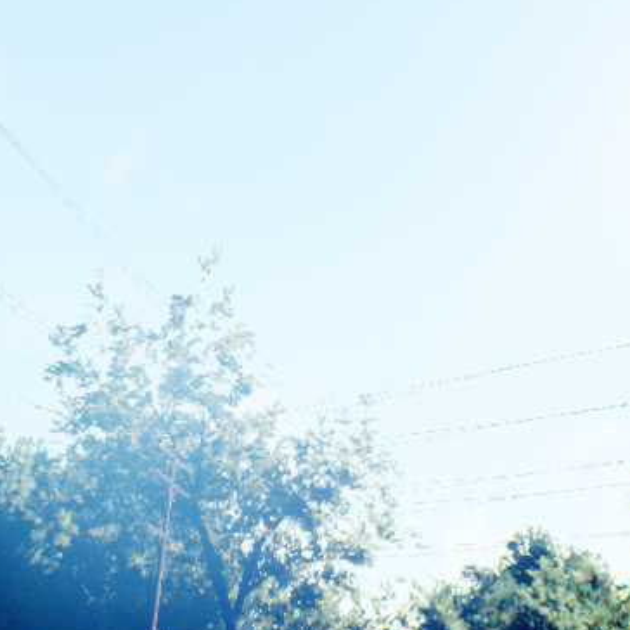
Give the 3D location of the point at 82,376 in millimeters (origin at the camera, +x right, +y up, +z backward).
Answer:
(-13687, -3770, -30421)

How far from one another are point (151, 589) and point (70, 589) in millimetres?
9054

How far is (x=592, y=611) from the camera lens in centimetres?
5176

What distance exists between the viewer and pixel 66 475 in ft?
204

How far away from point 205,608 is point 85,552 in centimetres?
1548

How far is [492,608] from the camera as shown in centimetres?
5171

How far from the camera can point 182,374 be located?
28031 mm

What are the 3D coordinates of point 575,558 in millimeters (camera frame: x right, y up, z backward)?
(31625, -30917, -70516)

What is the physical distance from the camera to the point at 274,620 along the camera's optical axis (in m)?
43.8

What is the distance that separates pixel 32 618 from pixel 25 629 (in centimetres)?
176

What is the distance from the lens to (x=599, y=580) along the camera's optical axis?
62.9m

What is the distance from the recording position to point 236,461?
27180 mm

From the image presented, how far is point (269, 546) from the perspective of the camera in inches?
1175

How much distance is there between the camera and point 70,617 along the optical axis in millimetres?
47384

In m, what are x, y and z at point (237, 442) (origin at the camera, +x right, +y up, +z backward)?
(-4.56, -7.47, -30.48)
